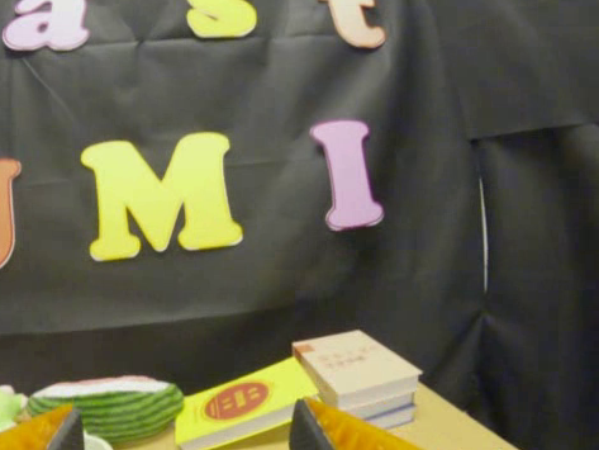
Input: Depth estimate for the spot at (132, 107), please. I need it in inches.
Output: The camera is 35.2 in from the spot at (132, 107).
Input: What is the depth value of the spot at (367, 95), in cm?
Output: Looks like 109.5 cm.
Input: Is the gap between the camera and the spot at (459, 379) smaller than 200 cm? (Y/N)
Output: Y
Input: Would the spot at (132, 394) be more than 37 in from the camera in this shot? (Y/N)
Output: N
